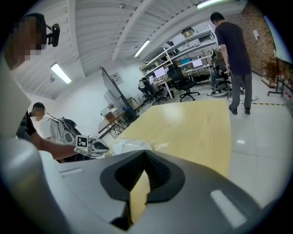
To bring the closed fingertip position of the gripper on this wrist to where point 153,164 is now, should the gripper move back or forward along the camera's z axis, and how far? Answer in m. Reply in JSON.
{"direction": "back", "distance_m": 0.020}

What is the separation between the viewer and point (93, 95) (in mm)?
2470

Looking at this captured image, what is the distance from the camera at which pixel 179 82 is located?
67.64 inches

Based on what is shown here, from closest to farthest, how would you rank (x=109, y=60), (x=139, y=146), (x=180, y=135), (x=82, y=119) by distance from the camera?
1. (x=180, y=135)
2. (x=139, y=146)
3. (x=82, y=119)
4. (x=109, y=60)

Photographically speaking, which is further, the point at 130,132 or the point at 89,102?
the point at 89,102

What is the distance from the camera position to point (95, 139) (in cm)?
35.3

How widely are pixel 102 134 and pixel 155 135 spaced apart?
10.324ft

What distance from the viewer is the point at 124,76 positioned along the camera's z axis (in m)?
3.129

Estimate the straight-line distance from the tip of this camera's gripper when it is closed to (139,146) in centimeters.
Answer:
22.2

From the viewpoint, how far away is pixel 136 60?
353.9 cm

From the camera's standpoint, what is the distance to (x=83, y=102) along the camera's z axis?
2254mm

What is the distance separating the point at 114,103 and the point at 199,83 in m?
3.621

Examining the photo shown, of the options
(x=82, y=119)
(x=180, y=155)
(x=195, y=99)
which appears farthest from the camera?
(x=82, y=119)

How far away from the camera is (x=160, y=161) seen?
0.078 m

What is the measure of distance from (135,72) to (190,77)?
2886 millimetres

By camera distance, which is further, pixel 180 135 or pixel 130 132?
pixel 130 132

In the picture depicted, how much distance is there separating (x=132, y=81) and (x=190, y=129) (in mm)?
3753

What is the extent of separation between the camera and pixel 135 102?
3.341 meters

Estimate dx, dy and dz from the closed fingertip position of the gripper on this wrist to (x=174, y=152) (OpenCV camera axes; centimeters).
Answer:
(10.6, 7.7, 10.8)

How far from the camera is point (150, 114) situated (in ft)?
1.943

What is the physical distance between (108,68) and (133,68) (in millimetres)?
1369

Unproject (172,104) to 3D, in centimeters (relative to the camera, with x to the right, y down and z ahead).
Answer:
(20.9, -9.6, 53.3)

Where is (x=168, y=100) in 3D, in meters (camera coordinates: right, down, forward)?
(0.883, -0.576, 2.527)

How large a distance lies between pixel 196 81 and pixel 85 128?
4.237m

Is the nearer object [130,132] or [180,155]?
[180,155]

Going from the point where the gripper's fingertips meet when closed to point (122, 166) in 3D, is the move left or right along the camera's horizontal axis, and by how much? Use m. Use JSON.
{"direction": "left", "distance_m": 0.020}

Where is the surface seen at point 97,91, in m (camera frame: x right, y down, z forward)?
(-2.127, -1.060, 2.563)
